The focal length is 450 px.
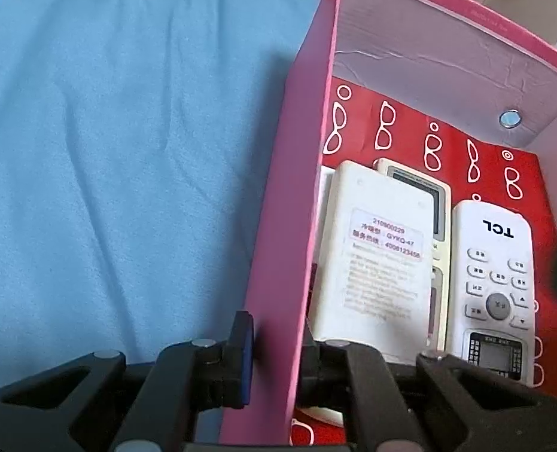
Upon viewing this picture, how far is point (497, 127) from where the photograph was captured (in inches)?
12.12

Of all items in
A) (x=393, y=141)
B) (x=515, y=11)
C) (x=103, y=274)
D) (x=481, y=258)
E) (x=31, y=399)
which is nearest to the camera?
(x=31, y=399)

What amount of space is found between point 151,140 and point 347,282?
13.7cm

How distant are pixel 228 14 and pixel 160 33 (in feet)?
0.193

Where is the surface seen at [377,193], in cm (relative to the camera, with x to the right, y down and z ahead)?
(4.9, -1.6, 22.1)

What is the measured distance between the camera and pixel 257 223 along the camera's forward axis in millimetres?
244

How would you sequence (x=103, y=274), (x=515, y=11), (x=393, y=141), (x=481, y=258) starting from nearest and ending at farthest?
1. (x=103, y=274)
2. (x=481, y=258)
3. (x=393, y=141)
4. (x=515, y=11)

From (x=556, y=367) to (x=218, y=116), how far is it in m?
0.261

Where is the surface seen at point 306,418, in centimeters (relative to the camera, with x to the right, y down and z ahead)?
(1.2, 8.1, 17.7)

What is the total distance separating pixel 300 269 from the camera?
0.128m

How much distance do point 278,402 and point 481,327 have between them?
15.7 cm

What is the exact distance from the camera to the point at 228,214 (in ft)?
0.790

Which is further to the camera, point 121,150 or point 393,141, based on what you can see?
point 393,141

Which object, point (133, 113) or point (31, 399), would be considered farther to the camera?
point (133, 113)

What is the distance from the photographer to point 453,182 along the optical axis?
27.9 centimetres

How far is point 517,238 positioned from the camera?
248mm

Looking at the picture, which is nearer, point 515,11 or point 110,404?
point 110,404

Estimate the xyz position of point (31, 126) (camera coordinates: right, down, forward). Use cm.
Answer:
(-14.2, -5.8, 22.7)

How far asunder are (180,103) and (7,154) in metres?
0.110

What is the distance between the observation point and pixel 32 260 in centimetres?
19.6

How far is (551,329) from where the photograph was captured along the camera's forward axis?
0.774ft

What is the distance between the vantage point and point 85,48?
0.263 m

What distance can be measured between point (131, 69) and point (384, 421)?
0.867 ft
